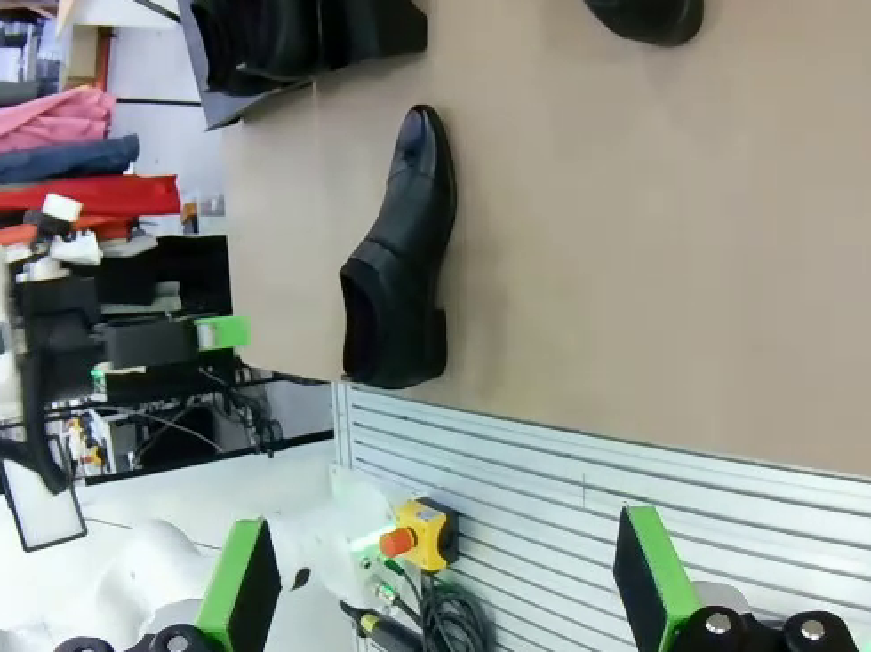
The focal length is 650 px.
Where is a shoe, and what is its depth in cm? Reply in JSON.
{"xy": [390, 278], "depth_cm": 56.6}
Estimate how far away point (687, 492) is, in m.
0.596
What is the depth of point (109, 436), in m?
3.218
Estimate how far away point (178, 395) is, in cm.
290.2
